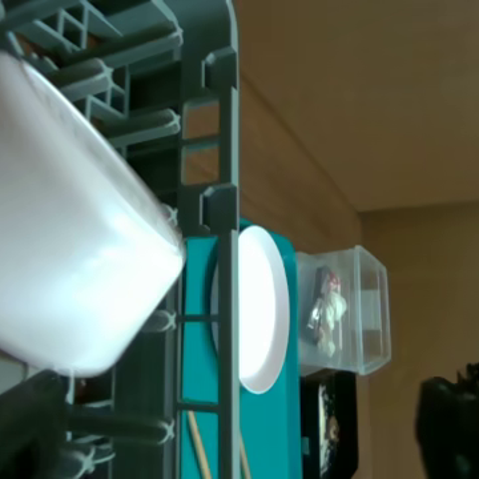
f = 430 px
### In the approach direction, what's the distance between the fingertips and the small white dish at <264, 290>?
38.6 cm or so.

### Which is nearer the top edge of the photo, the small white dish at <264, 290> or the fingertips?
The small white dish at <264, 290> is closer to the top edge than the fingertips.

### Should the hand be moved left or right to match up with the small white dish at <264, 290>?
I'm going with right.

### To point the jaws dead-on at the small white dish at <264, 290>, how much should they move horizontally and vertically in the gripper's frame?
You'd move 2.5 cm right and 22.0 cm down.

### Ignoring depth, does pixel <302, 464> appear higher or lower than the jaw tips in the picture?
Pixel <302, 464> is lower in the picture.

